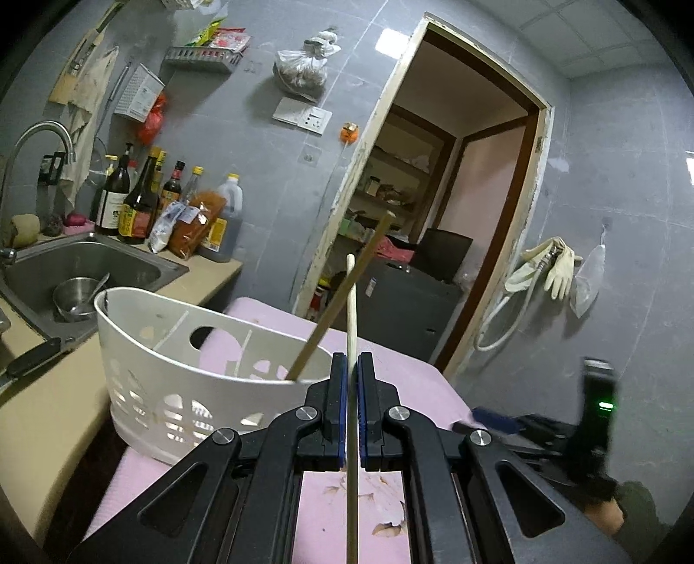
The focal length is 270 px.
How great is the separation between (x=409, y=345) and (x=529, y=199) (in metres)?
0.983

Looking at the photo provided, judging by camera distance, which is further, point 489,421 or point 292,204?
point 292,204

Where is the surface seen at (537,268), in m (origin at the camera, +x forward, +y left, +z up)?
(0.822, -0.713, 0.090)

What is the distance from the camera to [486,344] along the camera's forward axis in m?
1.029

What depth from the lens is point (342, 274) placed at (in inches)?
72.63

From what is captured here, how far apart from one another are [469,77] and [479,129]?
465mm

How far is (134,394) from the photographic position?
133 millimetres

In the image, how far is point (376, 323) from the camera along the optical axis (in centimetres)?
136.1

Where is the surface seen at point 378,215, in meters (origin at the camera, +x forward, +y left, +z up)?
(2.119, -0.245, 0.630)

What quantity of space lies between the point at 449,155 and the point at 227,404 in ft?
7.850

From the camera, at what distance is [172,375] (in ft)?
0.419

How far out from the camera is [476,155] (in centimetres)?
163.5

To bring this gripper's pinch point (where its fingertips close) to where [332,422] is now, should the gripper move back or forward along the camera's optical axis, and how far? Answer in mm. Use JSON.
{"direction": "back", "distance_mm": 57}

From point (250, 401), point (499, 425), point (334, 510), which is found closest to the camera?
point (250, 401)

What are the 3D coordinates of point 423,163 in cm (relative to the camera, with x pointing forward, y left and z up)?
(202.0, -63.9, 109.7)

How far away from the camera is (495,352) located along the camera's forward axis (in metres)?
1.020

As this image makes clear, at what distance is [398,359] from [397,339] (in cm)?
87.1

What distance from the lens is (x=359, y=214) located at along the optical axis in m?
2.039

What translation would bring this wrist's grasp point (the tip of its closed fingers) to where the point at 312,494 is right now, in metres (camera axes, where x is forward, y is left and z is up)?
(0.059, 0.033, -0.148)

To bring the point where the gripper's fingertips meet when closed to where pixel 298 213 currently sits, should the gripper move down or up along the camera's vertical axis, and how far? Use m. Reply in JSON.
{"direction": "up", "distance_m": 0.280}

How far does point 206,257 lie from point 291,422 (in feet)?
2.403

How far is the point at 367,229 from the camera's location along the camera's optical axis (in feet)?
6.837

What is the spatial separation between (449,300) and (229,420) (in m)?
1.412

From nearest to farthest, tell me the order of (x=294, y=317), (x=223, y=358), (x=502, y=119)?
(x=223, y=358) → (x=294, y=317) → (x=502, y=119)

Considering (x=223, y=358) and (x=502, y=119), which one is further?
(x=502, y=119)

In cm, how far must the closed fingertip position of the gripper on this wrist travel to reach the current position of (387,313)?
123.9

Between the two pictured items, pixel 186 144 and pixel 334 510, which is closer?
pixel 334 510
